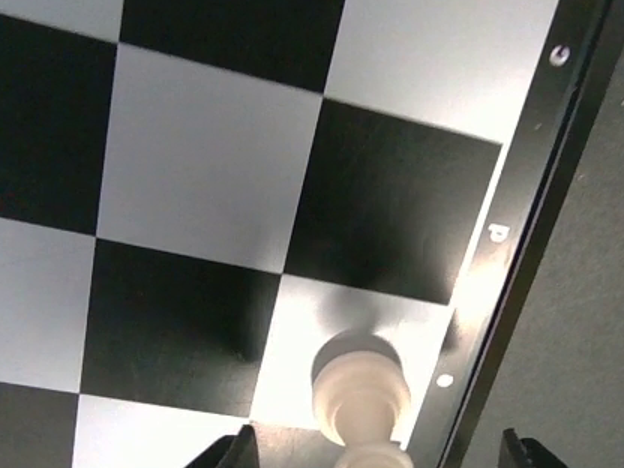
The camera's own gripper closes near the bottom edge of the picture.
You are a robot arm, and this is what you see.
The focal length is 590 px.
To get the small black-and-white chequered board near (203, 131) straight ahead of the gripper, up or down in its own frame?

up

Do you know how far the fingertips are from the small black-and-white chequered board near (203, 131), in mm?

61 millimeters

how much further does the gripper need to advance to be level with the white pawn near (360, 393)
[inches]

0.5 inches

